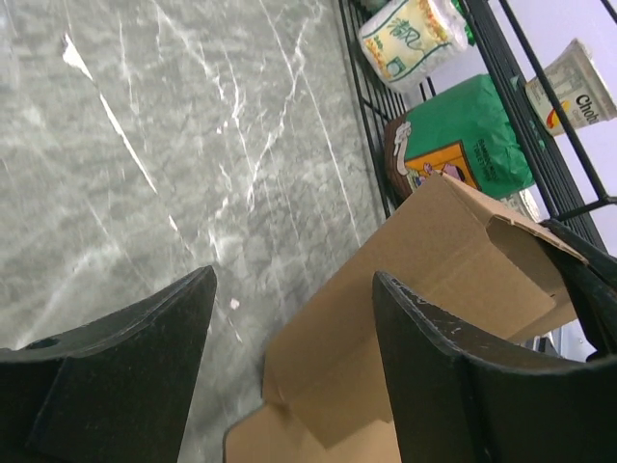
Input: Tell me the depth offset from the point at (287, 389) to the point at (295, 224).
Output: The point at (295, 224) sits 3.9 inches further back.
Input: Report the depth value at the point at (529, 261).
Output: The point at (529, 261) sits about 7.0 inches away.
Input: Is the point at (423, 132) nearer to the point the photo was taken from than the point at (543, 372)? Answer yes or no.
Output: No.
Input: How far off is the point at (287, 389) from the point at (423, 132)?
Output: Around 10.7 inches.
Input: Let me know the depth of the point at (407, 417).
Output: Around 3.9 inches.
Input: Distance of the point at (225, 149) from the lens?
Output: Estimated at 10.1 inches.
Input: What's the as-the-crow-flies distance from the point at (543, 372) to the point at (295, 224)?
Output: About 9.4 inches, straight-line.
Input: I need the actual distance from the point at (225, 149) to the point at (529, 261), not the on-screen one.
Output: Straight line: 7.6 inches.
